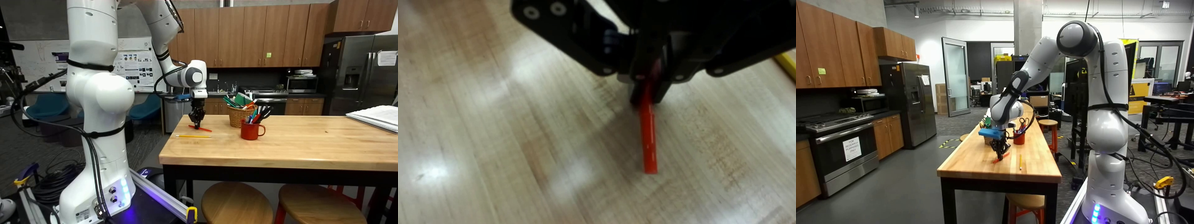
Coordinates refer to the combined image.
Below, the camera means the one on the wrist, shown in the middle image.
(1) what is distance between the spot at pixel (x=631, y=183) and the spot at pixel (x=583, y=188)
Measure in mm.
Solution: Looks like 29 mm.
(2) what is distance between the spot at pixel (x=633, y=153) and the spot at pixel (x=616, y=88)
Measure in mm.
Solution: Looks like 45 mm.
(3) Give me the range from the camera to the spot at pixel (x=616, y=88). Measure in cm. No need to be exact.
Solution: Estimated at 16 cm.
